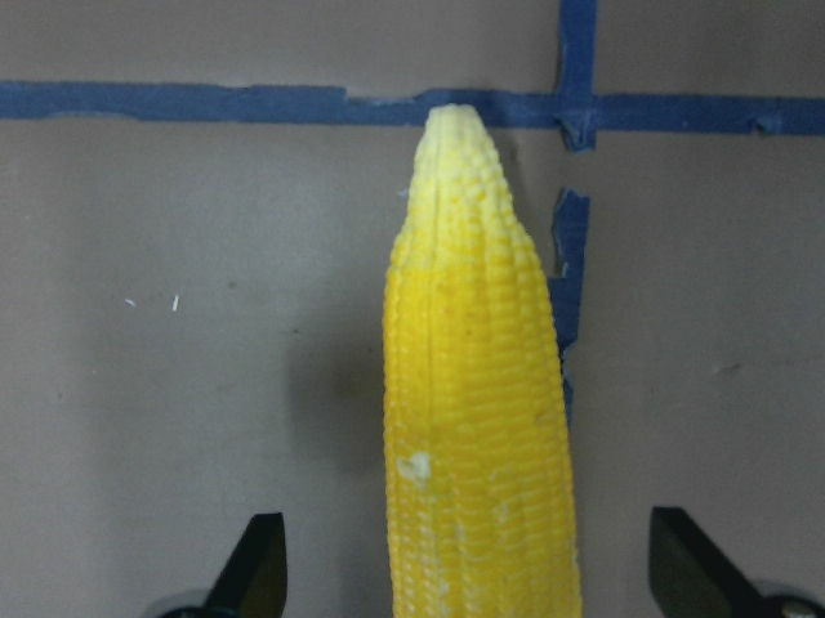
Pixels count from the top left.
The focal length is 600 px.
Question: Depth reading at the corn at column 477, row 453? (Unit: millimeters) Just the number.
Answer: 125

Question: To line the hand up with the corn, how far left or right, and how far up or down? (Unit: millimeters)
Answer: right by 1 / up by 31

